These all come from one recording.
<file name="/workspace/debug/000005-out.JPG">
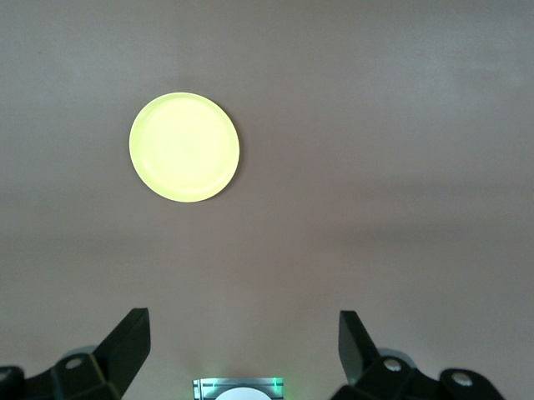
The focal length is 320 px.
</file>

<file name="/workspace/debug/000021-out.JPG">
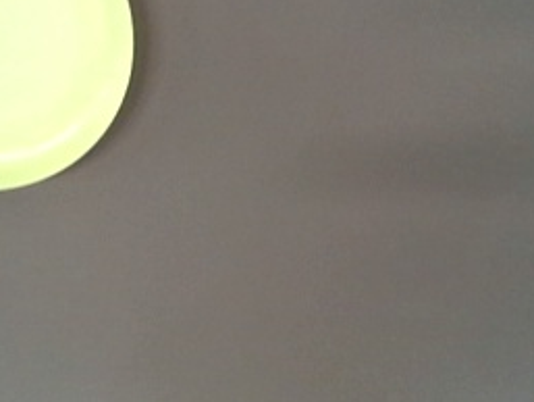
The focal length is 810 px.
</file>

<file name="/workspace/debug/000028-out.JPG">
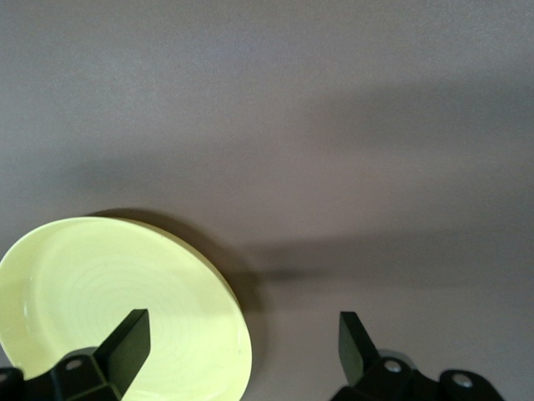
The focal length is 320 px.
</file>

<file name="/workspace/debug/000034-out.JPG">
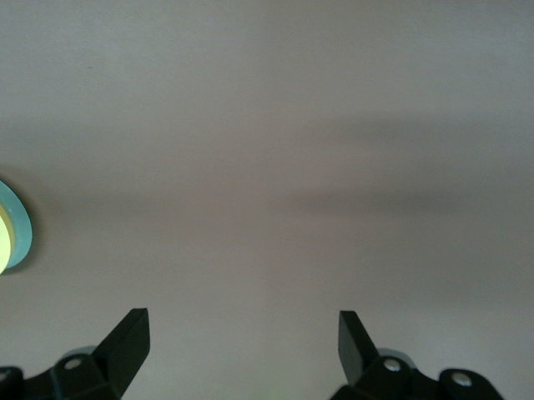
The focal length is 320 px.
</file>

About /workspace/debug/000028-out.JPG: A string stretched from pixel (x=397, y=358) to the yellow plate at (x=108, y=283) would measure 0.192m.
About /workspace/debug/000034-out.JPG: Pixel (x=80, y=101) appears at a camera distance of 0.418m.
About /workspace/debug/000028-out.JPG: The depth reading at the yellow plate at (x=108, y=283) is 0.221m.
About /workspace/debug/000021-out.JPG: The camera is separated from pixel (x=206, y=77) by 0.470m.
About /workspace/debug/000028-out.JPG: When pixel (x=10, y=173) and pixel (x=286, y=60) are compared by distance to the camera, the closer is pixel (x=286, y=60).
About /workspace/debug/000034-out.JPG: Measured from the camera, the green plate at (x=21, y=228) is 0.463m away.
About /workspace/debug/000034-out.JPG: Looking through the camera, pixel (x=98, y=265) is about 0.508m away.
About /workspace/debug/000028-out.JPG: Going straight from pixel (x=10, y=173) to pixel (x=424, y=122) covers 0.254m.
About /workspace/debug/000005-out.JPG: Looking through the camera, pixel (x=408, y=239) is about 0.613m away.
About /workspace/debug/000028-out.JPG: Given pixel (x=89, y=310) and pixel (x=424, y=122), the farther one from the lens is pixel (x=89, y=310).
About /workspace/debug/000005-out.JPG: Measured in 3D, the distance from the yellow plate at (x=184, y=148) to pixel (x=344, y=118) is 0.280m.
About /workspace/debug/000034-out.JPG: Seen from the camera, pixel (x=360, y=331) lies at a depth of 0.127m.
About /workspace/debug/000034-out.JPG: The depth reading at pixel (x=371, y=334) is 0.550m.
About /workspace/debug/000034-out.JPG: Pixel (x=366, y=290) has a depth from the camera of 0.517m.
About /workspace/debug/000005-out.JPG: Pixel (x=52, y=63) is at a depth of 0.522m.
